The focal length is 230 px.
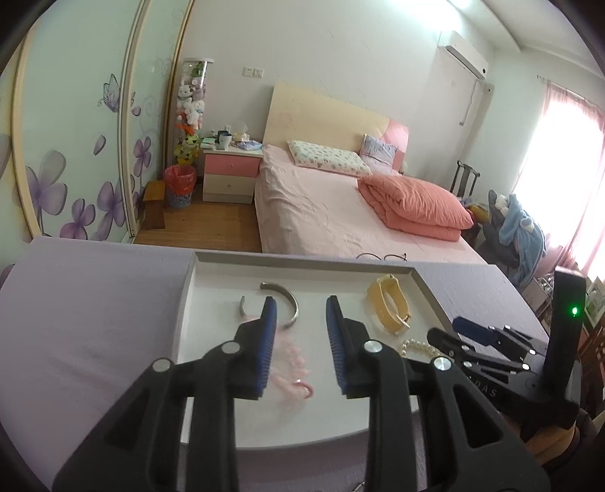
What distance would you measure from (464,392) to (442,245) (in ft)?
4.818

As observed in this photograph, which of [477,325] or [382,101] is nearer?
[477,325]

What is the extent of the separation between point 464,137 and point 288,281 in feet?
11.189

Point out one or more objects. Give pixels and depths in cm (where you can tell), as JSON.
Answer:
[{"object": "cuff", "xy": [287, 302], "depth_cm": 26.8}, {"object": "pink bracelet", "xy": [295, 374]}]

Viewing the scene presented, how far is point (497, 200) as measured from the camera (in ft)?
5.284

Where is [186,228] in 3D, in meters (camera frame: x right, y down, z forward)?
(-0.799, -0.130, 1.474)

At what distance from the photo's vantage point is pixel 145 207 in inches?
50.58

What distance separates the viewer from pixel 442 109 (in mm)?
2051

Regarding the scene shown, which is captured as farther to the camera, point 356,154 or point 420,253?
point 356,154

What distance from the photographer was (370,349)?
2.92 inches

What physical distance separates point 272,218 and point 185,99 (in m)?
1.231

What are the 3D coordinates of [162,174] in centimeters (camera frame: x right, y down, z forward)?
(-124.6, -64.7, 173.4)

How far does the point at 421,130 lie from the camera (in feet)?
7.172

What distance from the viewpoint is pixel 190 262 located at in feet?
0.791

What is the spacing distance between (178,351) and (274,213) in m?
1.072

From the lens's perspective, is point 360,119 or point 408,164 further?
point 408,164

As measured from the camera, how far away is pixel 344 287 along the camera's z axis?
313 millimetres

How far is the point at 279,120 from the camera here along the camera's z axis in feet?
5.886
